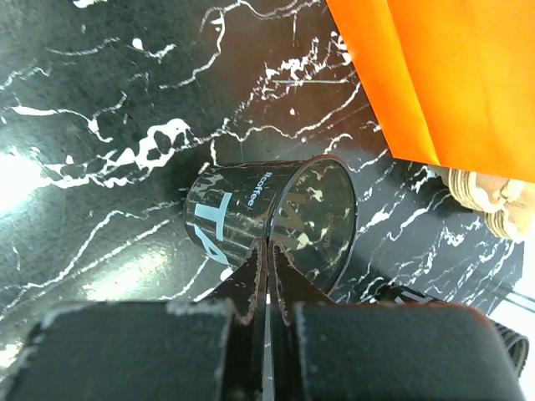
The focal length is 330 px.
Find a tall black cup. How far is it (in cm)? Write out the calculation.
Pixel: (298, 204)
Opposite edges: (191, 187), (355, 230)
Size in the image = √((355 - 191)² + (230 - 187)²) = 170 px
Real size ≈ 11.5 cm
Distance = focal length × real size / size in the image = 330 × 11.5 / 170 = 22.3 cm
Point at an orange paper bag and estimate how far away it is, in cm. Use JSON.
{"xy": [445, 67], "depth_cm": 23.0}
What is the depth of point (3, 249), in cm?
19.4
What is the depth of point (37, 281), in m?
0.208
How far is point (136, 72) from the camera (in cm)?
20.7
